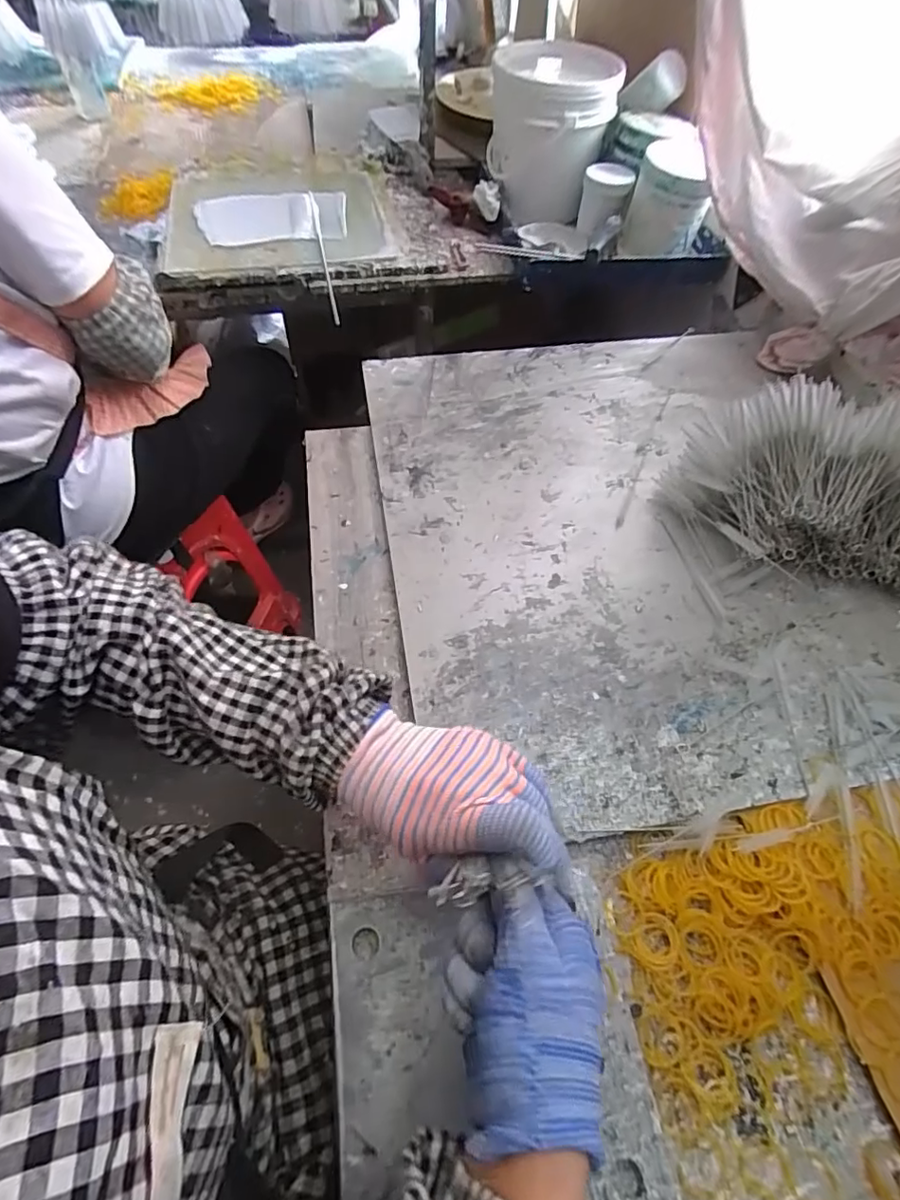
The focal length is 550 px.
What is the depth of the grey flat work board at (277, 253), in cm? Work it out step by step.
Edges: (159, 256), (396, 240)
True span ≈ 39.5 cm
Span in the image = sqrt((396 - 159)^2 + (256 - 240)^2) = 238 px
Distance from the camera = focal length * true span / span in the image = 550 * 39.5 / 238 = 91.3 cm
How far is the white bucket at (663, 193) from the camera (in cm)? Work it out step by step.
Edges: (691, 128), (650, 258)
True span ≈ 20.7 cm
Span in the image = sqrt((691 - 650)^2 + (258 - 128)^2) = 136 px
Distance from the camera = focal length * true span / span in the image = 550 * 20.7 / 136 = 83.7 cm
